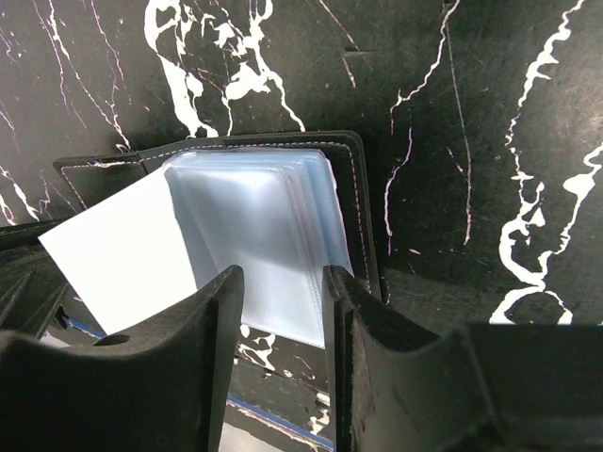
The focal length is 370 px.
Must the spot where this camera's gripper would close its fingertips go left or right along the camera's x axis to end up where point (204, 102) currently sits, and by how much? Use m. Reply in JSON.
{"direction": "left", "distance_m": 0.030}

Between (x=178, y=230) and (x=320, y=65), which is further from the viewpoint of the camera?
(x=178, y=230)

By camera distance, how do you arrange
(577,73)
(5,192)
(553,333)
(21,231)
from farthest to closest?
(5,192)
(21,231)
(577,73)
(553,333)

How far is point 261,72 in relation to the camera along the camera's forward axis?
0.128 metres

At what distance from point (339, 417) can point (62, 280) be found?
0.170m

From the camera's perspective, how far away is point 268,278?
0.161 metres

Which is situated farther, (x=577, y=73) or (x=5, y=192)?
(x=5, y=192)

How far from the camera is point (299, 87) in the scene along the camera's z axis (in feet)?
0.413

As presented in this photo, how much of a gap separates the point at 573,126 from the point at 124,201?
0.486 ft

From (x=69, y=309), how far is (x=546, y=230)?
1.302ft

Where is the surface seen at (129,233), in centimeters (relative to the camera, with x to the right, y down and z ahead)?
(-6.8, 0.1, 14.5)

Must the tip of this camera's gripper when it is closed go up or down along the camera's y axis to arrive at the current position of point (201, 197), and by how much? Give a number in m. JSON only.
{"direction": "up", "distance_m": 0.030}

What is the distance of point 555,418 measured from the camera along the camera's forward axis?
30mm

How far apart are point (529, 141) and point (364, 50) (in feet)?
0.181

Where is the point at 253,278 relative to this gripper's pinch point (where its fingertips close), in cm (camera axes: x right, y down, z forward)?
(-1.4, 0.5, 1.7)

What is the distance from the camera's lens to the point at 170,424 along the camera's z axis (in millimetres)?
65

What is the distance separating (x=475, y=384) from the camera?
33 mm

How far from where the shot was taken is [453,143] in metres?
0.115

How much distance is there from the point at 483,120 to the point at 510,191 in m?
0.025

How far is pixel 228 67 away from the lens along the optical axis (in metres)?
0.132

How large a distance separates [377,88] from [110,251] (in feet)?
0.382

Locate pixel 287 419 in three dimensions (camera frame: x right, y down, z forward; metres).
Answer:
(-0.011, 0.151, 0.292)

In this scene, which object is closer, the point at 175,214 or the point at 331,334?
the point at 331,334

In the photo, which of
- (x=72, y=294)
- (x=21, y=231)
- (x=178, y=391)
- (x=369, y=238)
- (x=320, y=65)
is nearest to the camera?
(x=178, y=391)

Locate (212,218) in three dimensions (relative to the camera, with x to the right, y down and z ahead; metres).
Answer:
(-0.037, -0.004, 0.153)

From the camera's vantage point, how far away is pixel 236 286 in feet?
0.421

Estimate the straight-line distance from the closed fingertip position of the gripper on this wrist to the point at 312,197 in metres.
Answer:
0.035
